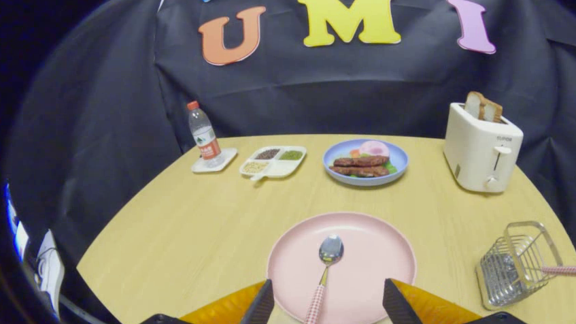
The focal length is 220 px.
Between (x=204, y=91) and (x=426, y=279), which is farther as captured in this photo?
(x=204, y=91)

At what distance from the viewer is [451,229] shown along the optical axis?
26.7cm

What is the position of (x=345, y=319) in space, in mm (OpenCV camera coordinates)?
(54, 200, 177)

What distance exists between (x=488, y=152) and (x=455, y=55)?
0.505 m

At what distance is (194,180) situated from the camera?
61.1cm

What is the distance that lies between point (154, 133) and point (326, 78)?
0.801 meters

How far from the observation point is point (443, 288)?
0.179 meters

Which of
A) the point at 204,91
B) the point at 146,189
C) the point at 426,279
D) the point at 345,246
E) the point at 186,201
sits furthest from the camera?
the point at 204,91

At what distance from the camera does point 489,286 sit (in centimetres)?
13.5

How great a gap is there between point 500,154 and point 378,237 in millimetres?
301

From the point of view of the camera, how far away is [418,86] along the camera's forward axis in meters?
0.620

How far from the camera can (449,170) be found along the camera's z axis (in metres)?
0.427

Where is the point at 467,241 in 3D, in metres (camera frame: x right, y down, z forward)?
(0.276, 0.137, 0.233)

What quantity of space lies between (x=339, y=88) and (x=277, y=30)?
35.5cm

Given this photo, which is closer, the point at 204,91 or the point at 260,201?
the point at 260,201

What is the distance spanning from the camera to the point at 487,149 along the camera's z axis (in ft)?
0.908

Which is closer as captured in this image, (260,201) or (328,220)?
(328,220)

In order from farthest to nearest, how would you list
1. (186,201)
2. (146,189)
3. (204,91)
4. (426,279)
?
(204,91) > (146,189) > (186,201) > (426,279)

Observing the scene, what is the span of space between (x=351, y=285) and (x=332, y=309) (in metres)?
0.046

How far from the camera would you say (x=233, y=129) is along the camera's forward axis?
950 millimetres

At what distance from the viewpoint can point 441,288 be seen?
181 mm

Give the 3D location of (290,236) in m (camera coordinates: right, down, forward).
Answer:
(0.000, 0.127, 0.312)

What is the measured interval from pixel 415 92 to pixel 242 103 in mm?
661
